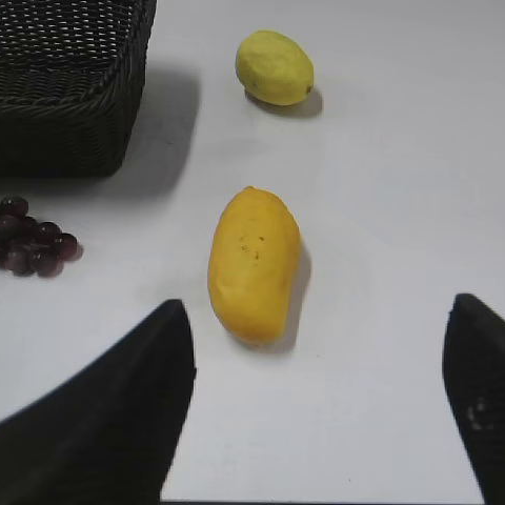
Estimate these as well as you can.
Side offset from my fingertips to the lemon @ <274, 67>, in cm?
3.6 to the left
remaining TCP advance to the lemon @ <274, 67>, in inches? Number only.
15.2
